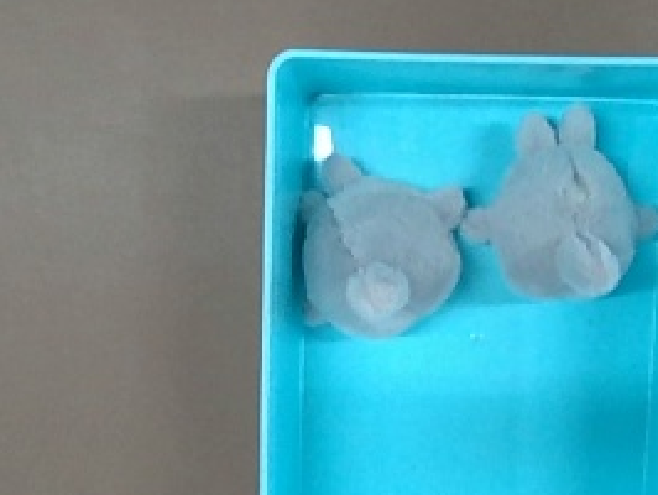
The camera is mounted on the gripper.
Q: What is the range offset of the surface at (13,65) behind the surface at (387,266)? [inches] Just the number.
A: 3.7
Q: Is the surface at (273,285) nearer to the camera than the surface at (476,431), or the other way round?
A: surface at (273,285)
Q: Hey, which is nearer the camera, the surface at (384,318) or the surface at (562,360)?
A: surface at (384,318)
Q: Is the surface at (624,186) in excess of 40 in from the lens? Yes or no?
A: no
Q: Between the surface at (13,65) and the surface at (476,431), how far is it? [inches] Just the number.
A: 14.6
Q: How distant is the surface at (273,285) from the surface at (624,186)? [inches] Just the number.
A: 9.1
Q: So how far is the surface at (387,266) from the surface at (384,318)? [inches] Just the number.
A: 1.1
